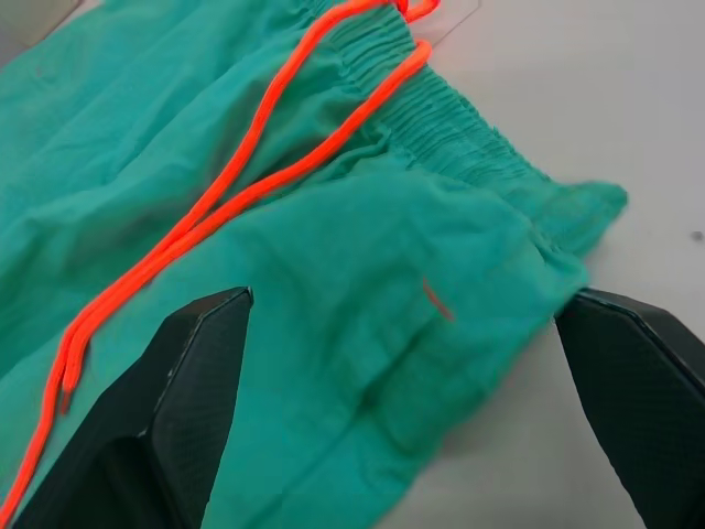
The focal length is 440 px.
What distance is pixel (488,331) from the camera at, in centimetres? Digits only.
9.0
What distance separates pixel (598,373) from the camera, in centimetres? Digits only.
8.0
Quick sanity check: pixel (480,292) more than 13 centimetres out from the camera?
no
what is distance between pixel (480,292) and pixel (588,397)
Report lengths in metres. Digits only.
0.028
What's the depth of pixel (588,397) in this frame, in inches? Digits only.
3.2
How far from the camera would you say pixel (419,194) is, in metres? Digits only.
0.104
